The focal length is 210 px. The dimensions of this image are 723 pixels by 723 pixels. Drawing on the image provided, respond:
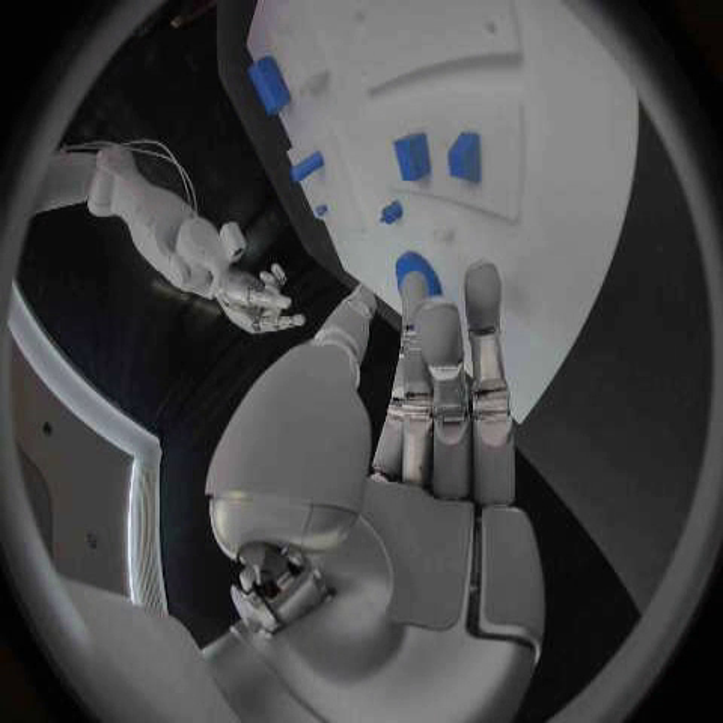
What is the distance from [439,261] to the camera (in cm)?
16.7

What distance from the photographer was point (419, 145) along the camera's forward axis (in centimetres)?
9.1

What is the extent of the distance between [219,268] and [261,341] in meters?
0.931

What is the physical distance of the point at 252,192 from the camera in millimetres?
829

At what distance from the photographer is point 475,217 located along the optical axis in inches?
4.29

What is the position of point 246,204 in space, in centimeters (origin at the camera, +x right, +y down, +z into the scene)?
(-63.1, -67.9, 85.4)

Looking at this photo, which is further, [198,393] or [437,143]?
[198,393]

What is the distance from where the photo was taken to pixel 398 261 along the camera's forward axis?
0.205 m

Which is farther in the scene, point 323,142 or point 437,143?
point 323,142

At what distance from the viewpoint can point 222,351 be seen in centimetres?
119.9

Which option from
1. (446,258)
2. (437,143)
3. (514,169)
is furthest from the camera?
(446,258)

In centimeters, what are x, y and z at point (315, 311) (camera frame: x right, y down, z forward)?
(-26.7, -22.5, 107.2)

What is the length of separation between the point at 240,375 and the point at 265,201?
0.802 metres

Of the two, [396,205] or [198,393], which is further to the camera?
[198,393]

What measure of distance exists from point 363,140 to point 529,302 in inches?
6.61

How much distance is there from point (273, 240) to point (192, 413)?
3.478 feet

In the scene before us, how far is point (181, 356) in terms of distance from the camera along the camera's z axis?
1009 millimetres

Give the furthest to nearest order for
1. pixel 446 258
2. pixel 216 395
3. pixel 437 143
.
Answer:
pixel 216 395 → pixel 446 258 → pixel 437 143

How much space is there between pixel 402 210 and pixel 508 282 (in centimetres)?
10.5

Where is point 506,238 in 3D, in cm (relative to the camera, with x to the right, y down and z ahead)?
(8.8, -6.2, 9.9)

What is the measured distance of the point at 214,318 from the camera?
42.65 inches

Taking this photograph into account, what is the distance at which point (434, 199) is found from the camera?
127 mm

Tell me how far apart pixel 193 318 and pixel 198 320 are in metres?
0.031
